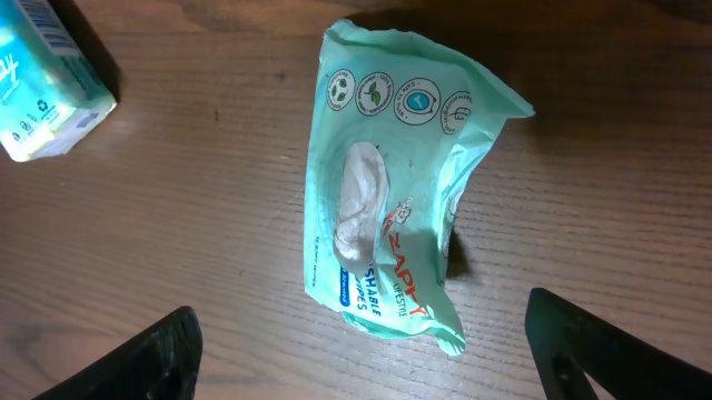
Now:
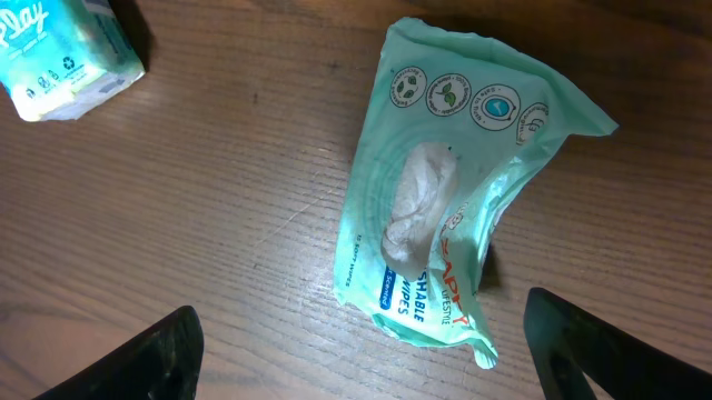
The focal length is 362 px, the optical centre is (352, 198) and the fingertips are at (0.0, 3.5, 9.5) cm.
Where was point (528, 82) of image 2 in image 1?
[446, 72]
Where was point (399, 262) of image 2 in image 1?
[352, 260]
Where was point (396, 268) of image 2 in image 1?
[348, 266]
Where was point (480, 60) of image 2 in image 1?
[404, 55]
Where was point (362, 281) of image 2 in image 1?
[324, 281]
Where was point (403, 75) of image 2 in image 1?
[335, 78]
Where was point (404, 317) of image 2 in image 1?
[364, 312]
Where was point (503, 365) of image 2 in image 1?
[484, 349]
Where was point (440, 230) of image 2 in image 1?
[383, 226]
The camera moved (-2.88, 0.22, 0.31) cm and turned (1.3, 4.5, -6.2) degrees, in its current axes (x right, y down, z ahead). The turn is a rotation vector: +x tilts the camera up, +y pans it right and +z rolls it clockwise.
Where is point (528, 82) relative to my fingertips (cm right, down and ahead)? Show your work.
Match in image 1: (446, 72)
Lens distortion: small
Corrected for the turn = (446, 72) rotated by (-1.3, -4.5, 6.2) degrees = (428, 92)
Disparity in x = 428 − 528 = -100 px
Pixels from centre = 428 − 352 = 76 px
Depth = (focal length × move right − pixels from centre × move ahead) / disparity = (362 × (-2.88) − 76 × 0.31) / (-100) = (-1042.56 − 23.56) / (-100) = -1066.12 / (-100) = 10.7 cm
Right of the camera = (x − centre x) × depth / focal length = (528 − 352) × 10.7 / 362 = 5.2 cm
Down from the camera = (y − centre y) × depth / focal length = (82 − 198) × 10.7 / 362 = -3.4 cm
From the fingertips = (right, down, depth) − fingertips = (5.2, -3.4, 10.7) − (0.0, 3.5, 9.5) = (5.2, -6.9, 1.2) cm
Would closing now pinch that exact spot? no
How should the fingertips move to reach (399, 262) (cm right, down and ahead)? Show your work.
Match in image 1: (352, 260)
Lens distortion: small
Corrected for the turn = (352, 260) rotated by (-1.3, -4.5, 6.2) degrees = (316, 267)
Disparity in x = 316 − 399 = -83 px
Pixels from centre = 316 − 352 = -36 px
Depth = (focal length × move right − pixels from centre × move ahead) / disparity = (362 × (-2.88) − (-36) × 0.31) / (-83) = (-1042.56 − (-11.16)) / (-83) = -1031.4 / (-83) = 12.4 cm
Right of the camera = (x − centre x) × depth / focal length = (399 − 352) × 12.4 / 362 = 1.6 cm
Down from the camera = (y − centre y) × depth / focal length = (262 − 198) × 12.4 / 362 = 2.2 cm
From the fingertips = (right, down, depth) − fingertips = (1.6, 2.2, 12.4) − (0.0, 3.5, 9.5) = (1.6, -1.3, 2.9) cm
Would closing now pinch that exact spot? no
